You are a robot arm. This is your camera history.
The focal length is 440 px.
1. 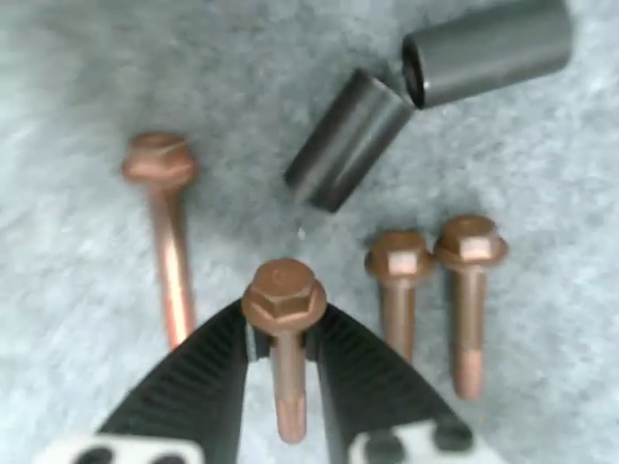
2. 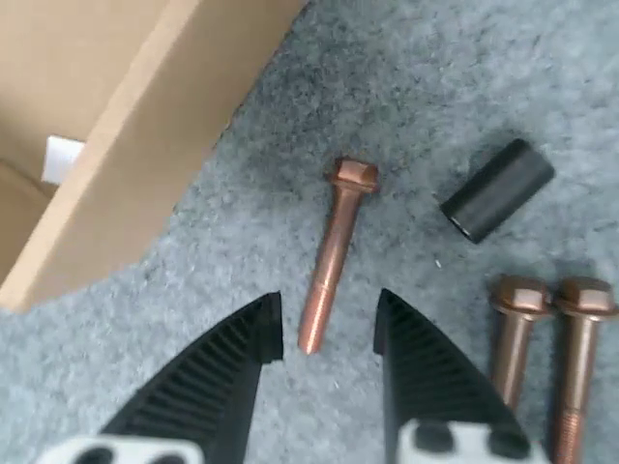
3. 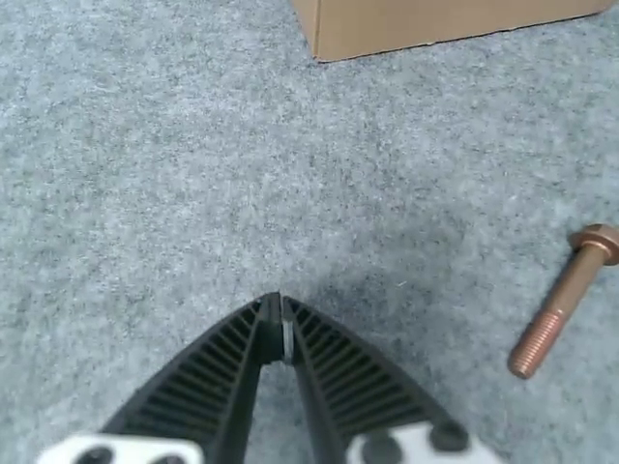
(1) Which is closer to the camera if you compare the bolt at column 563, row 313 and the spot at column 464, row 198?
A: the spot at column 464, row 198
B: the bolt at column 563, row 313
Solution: B: the bolt at column 563, row 313
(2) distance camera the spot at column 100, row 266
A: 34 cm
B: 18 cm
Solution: B: 18 cm
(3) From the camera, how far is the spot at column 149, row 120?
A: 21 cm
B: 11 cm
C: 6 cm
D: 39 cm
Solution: A: 21 cm
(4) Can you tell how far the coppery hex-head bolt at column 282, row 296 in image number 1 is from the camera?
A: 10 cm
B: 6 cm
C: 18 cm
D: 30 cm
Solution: A: 10 cm
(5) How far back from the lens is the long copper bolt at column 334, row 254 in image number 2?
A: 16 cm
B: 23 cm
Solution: A: 16 cm
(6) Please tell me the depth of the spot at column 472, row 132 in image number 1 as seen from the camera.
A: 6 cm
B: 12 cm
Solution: B: 12 cm
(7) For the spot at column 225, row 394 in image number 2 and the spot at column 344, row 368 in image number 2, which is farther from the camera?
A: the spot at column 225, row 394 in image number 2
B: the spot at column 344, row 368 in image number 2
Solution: B: the spot at column 344, row 368 in image number 2
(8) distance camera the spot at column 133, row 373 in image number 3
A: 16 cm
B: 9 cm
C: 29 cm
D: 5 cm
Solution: A: 16 cm
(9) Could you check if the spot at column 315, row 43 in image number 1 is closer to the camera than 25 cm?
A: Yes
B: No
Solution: A: Yes
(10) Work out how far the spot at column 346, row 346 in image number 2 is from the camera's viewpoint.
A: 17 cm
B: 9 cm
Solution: A: 17 cm
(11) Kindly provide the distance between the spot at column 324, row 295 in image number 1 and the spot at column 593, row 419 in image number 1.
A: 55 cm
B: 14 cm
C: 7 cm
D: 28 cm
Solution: B: 14 cm
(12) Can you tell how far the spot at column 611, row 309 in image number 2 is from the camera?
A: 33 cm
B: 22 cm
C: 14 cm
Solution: C: 14 cm
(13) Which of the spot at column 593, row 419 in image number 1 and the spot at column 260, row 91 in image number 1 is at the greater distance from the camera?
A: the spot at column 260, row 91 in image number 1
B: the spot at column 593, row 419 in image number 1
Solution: B: the spot at column 593, row 419 in image number 1
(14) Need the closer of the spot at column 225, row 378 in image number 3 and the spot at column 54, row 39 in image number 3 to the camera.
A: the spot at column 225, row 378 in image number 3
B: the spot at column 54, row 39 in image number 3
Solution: A: the spot at column 225, row 378 in image number 3
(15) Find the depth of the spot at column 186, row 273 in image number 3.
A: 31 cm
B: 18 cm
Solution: B: 18 cm
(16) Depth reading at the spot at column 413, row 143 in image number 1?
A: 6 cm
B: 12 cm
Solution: B: 12 cm
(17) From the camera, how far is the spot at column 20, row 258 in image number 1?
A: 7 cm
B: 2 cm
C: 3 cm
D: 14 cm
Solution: D: 14 cm
